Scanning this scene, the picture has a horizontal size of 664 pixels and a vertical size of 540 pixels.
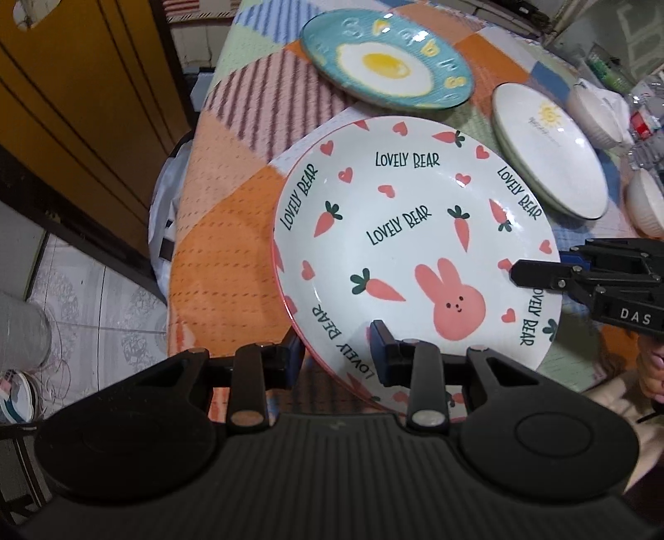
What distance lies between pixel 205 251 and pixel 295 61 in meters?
0.227

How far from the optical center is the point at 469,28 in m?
0.414

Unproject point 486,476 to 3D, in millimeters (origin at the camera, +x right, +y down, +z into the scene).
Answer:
(27, 40, 40)

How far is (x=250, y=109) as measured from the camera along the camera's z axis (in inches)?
9.78

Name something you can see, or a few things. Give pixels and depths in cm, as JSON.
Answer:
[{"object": "rabbit plate", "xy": [411, 249], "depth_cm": 19.1}]

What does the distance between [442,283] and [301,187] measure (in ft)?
0.341

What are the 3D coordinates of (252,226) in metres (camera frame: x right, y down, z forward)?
(-0.057, -0.020, 0.209)

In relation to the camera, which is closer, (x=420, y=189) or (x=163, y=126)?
(x=420, y=189)

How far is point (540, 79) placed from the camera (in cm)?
40.2

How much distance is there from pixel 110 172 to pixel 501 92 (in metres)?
0.516

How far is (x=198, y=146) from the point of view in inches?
9.04

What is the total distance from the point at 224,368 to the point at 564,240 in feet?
1.120

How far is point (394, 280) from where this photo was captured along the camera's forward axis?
0.595 feet

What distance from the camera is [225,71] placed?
263 millimetres

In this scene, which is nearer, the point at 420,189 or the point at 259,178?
the point at 420,189

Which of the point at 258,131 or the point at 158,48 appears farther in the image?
the point at 158,48

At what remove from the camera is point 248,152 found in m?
0.232

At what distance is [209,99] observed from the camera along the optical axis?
0.818ft
